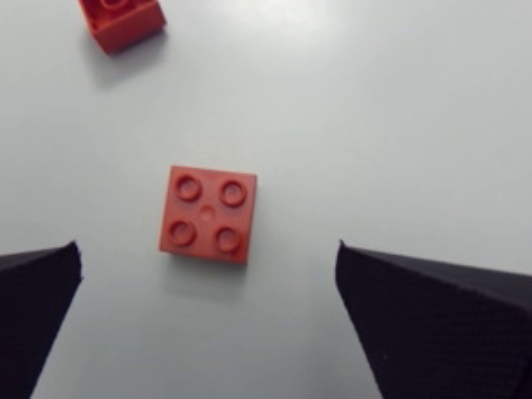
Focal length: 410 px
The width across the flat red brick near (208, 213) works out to 3.1 centimeters.
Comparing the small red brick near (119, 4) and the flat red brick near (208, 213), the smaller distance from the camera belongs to the flat red brick.
